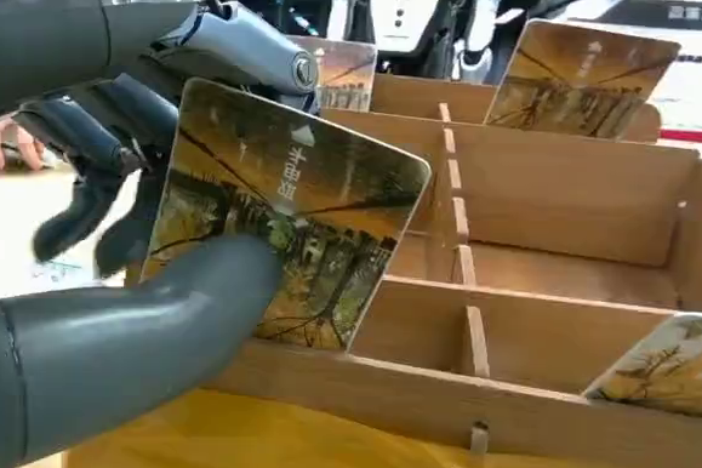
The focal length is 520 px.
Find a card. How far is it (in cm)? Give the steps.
Position in the image: (586, 72)
Endpoints: (507, 71), (651, 90)
Size in pixels = √((651 − 507)² + (90 − 71)²) = 145 px
Actual size ≈ 5.4 cm
Distance = focal length × actual size / size in pixels = 520 × 5.4 / 145 = 19.4 cm
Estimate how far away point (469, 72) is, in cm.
200.2
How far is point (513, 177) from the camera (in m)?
0.224
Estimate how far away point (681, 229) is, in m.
0.211
